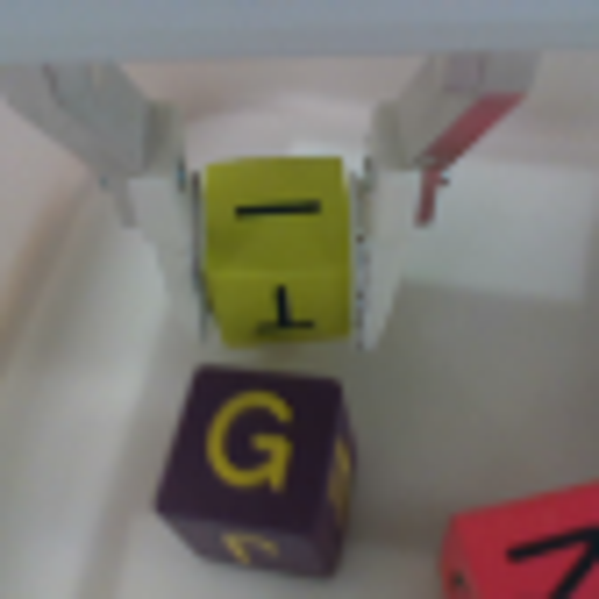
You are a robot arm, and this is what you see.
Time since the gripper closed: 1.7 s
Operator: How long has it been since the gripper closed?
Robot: 1.7 seconds
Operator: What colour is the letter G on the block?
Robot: The letter G is yellow.
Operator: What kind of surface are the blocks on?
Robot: They are on a plain, pale, whitish surface.
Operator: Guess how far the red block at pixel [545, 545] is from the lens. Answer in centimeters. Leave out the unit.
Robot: 16.5
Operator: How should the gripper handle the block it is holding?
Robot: Keep a steady, gentle grip on its two opposite sides so that it doesn't slip.
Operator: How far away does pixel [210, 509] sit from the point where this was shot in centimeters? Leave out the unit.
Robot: 16.9
